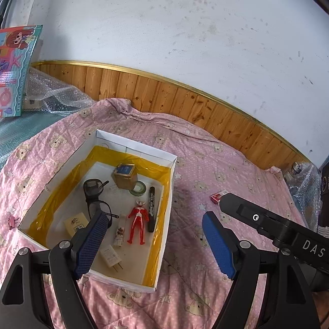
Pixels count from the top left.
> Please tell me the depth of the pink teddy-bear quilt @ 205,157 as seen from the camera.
658 mm.
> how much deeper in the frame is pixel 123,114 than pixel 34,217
501 mm.
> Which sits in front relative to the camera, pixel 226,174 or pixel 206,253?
Pixel 206,253.
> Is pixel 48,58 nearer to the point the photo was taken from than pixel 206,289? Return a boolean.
False
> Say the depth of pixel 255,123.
656 mm.
